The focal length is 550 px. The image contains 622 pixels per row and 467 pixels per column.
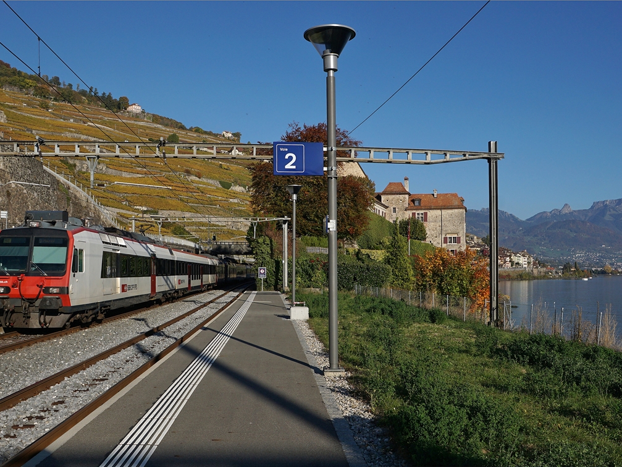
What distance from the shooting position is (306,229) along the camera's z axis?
48038 millimetres

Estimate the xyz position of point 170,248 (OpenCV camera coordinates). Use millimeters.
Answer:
(-7810, 822, 30438)

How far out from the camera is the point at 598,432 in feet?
21.2

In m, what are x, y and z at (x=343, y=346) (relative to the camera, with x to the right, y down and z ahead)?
(0.75, 2.63, 12.74)

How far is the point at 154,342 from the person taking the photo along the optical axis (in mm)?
14353

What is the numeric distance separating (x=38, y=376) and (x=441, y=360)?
302 inches

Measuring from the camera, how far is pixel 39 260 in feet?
51.4

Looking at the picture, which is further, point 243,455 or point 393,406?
point 393,406

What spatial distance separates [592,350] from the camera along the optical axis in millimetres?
12049

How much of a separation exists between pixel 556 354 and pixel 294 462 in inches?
303

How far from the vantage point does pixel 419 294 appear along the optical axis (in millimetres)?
29803

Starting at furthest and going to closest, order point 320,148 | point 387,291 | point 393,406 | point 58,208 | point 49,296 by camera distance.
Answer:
point 58,208 > point 387,291 > point 49,296 > point 320,148 > point 393,406

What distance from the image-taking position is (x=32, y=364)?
1110 cm

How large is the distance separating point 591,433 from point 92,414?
6.12 m

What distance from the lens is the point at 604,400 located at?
26.6ft

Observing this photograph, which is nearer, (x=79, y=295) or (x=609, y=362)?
(x=609, y=362)

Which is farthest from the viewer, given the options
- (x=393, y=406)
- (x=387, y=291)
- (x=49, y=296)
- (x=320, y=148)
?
(x=387, y=291)

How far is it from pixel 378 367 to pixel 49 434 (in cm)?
571

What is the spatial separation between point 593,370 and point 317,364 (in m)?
5.04

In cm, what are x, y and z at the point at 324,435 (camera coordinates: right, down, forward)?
(16, 230, 626)

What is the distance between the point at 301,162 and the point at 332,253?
185 centimetres

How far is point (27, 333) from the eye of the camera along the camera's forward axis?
16.2 meters
